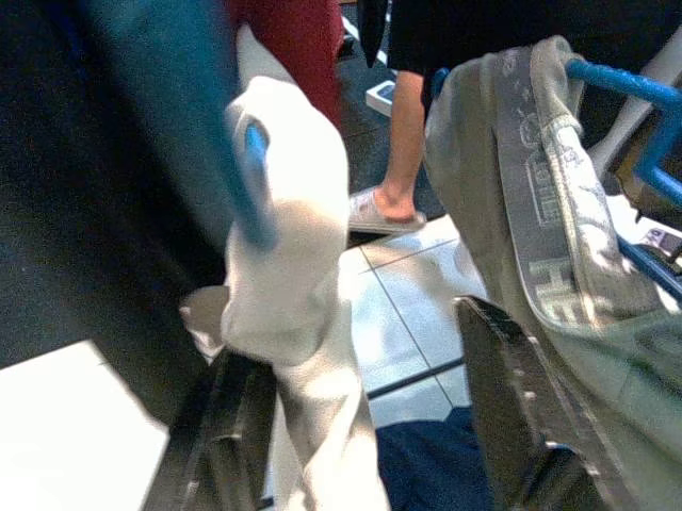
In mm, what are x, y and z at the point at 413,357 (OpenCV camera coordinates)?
(149, 223, 929)

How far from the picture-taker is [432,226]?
108.9 cm

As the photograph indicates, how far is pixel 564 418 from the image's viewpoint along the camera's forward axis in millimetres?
70

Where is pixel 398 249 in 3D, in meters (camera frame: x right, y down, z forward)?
(0.131, -0.010, 1.064)

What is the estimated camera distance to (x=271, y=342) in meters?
0.083

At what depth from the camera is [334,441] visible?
0.093 meters

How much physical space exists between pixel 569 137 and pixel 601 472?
193 mm

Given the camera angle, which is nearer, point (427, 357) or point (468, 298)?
point (468, 298)

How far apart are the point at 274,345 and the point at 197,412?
0.058 feet

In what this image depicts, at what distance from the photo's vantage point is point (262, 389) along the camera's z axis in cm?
8.0

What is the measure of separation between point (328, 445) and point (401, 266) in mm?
958

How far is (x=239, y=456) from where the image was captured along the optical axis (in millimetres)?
69

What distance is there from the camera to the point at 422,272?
40.27 inches

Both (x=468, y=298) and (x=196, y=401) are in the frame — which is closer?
(x=196, y=401)

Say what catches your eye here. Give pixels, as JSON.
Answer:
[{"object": "blue hanger", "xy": [257, 196]}, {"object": "white garment", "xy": [289, 267]}]

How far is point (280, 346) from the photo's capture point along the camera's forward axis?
82 millimetres

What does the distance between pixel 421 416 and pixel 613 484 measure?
0.875 metres
